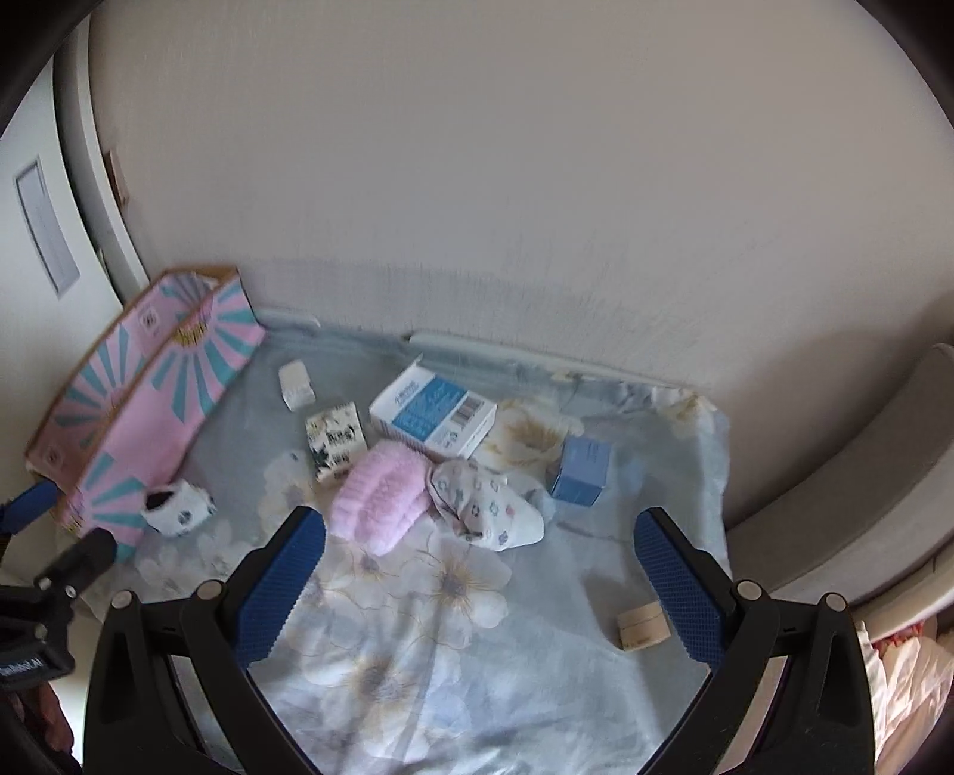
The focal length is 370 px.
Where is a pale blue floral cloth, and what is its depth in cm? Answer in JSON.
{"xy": [442, 655], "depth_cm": 18.8}
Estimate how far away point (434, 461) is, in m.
0.265
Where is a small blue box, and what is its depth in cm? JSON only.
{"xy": [578, 477], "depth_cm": 23.9}
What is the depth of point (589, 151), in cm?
18.9
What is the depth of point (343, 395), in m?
0.310
